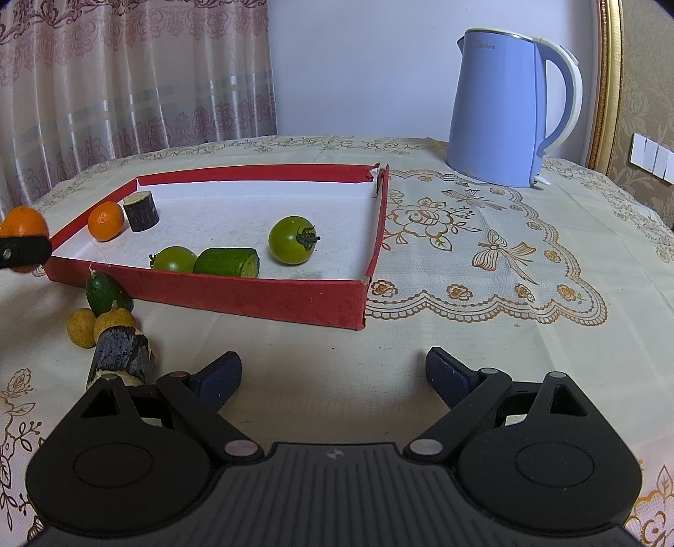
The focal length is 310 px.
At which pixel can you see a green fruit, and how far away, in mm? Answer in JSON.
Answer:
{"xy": [105, 290], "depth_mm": 170}

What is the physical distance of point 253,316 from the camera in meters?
0.185

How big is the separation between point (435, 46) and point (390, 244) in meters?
0.960

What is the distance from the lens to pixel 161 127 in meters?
0.861

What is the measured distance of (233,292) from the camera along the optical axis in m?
0.172

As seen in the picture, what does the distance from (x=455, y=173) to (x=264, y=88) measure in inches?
44.05

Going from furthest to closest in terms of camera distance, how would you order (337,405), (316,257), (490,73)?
(490,73) > (316,257) > (337,405)

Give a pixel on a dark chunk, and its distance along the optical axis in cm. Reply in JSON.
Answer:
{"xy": [122, 354], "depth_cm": 12.5}

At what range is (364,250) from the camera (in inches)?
9.52

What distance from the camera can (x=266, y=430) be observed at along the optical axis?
129mm

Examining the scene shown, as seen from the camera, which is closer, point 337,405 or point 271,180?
point 337,405

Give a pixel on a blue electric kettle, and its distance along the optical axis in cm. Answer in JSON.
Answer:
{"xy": [510, 110], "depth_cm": 33.2}

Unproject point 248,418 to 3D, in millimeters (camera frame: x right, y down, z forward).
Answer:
(-41, 65, 134)

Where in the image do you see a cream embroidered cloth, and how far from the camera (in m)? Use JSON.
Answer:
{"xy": [485, 253], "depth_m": 0.243}

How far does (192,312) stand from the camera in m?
0.192

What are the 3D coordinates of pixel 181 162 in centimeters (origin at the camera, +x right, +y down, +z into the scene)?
(-28.5, -21.8, 50.4)

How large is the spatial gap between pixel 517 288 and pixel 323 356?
15.1 cm

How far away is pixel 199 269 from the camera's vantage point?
18.2 cm

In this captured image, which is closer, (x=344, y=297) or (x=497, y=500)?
(x=497, y=500)

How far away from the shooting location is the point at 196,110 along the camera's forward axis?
0.960 meters

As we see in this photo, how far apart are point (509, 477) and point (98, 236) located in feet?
1.193
